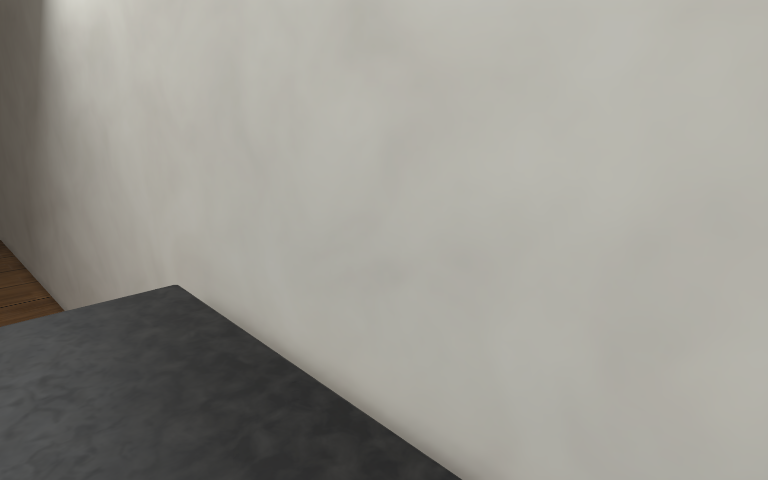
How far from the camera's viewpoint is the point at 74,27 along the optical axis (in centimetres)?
154.6

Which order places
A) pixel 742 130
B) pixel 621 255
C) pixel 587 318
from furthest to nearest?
pixel 587 318
pixel 621 255
pixel 742 130

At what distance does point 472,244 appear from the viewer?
66.6 cm

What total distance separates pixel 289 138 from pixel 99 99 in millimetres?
1058

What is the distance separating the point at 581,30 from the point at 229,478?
0.741m

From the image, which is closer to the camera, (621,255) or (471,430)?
(621,255)

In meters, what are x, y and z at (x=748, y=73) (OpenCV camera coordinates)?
(0.375, -0.171, 0.434)

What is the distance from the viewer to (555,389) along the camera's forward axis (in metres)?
0.620

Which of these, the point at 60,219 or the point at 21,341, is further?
the point at 60,219

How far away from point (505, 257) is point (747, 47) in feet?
1.168

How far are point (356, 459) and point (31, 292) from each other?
2.678 metres

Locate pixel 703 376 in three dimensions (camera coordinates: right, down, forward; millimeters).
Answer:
(379, 162, 502)

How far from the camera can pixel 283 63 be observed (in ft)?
2.862

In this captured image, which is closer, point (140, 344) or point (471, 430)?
point (471, 430)

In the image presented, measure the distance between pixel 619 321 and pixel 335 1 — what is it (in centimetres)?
69.6

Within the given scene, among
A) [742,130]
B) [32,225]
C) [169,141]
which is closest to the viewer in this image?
[742,130]

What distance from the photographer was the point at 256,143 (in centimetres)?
97.4

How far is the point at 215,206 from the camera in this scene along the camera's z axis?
3.716ft

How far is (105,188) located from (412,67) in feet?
4.764

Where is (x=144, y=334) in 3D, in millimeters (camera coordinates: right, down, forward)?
(-495, 195, 873)

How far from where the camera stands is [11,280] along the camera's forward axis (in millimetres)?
2534

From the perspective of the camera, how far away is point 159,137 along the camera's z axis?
126.9 centimetres

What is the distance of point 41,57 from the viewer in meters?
1.836
